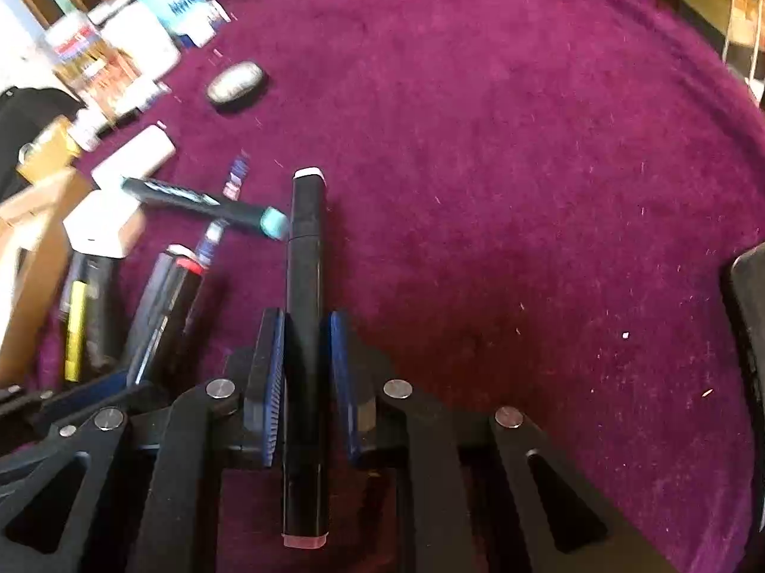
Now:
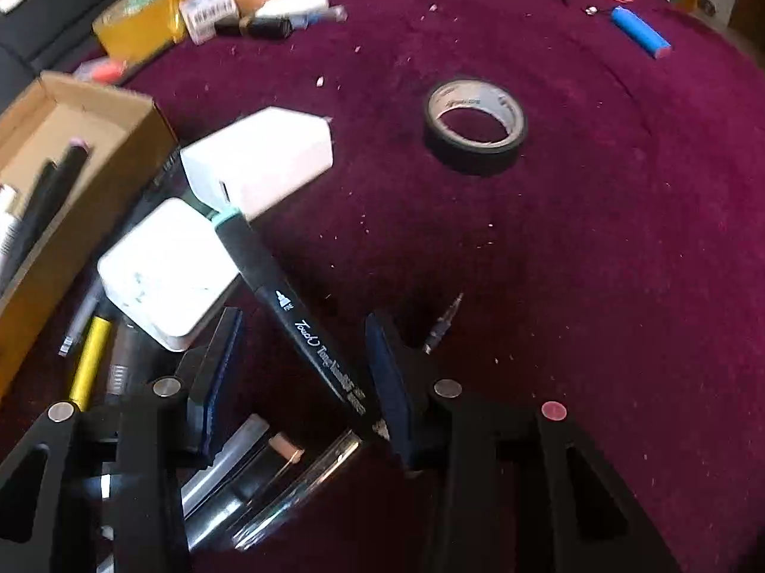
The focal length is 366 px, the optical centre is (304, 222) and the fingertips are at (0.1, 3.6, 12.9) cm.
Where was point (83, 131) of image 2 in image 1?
[37, 226]
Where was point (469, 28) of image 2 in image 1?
[238, 49]
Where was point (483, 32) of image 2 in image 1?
[247, 45]
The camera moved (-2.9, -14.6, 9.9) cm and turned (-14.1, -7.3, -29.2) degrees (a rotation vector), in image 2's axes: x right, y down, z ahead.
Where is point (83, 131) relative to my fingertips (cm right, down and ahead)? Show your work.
Same point in image 1: (37, 226)
Lens distortion: too large to triangulate
Depth ~ 25.2 cm
Right of the camera ~ -17.9 cm
Down from the camera ~ -7.4 cm
Offset = (right, down, depth) - fingertips = (-17.9, -7.4, 25.2) - (0.1, 3.6, 12.9) = (-18.0, -11.0, 12.3) cm
Between the fingers? no
